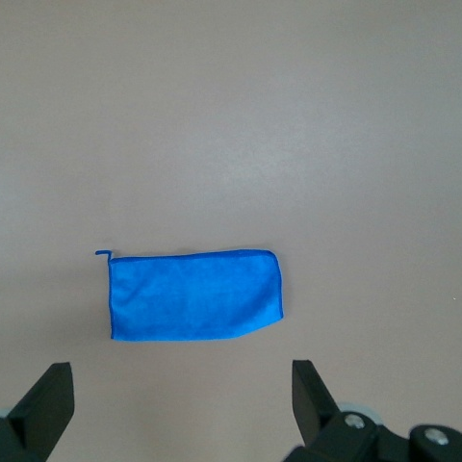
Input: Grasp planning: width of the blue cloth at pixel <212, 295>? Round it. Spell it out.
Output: Fifteen centimetres
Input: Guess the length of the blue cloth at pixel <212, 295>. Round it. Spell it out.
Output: Thirty centimetres
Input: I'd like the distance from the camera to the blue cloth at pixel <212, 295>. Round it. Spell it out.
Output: Sixty-five centimetres
